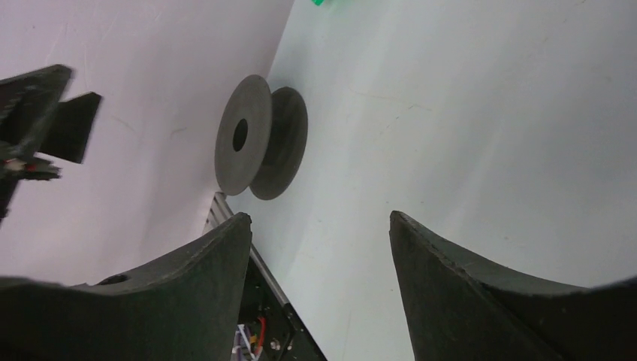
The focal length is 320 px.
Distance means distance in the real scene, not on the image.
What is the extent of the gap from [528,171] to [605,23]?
0.111m

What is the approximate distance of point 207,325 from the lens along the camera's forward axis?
0.300 feet

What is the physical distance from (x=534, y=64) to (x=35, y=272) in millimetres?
846

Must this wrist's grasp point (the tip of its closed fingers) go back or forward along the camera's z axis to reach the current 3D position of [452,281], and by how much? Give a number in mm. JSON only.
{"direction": "back", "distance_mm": 71}

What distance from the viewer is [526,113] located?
9.98 inches

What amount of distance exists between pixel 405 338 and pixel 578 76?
0.259m

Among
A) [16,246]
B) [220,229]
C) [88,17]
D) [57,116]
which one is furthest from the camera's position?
[16,246]

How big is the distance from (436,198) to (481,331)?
25.2cm

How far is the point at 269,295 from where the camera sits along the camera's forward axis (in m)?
0.488

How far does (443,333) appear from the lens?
0.278 feet

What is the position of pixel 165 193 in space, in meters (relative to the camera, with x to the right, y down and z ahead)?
(-0.330, 0.025, 0.684)

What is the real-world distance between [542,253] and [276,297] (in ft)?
1.179

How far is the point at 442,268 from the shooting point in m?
0.085

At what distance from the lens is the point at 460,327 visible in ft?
0.243

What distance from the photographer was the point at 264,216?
21.87 inches

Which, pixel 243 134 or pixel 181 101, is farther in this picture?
pixel 181 101

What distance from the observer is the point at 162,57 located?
1.890 feet

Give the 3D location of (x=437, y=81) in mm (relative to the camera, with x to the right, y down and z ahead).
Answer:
(117, -101, 323)

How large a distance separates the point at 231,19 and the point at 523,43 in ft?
1.709

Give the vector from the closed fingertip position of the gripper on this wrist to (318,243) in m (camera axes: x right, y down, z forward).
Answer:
(-0.002, 0.064, 0.279)

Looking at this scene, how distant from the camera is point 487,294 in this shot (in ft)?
0.207

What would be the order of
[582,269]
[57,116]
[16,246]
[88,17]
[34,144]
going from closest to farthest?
1. [582,269]
2. [34,144]
3. [57,116]
4. [88,17]
5. [16,246]

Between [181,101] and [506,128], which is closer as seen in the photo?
[506,128]

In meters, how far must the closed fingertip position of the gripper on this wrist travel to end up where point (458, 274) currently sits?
0.079

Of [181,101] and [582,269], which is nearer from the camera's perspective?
[582,269]

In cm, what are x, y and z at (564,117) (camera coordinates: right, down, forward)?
(17.8, -4.7, 23.3)

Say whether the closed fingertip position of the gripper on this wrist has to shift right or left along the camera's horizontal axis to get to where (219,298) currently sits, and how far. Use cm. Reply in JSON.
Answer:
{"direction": "left", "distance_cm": 3.1}
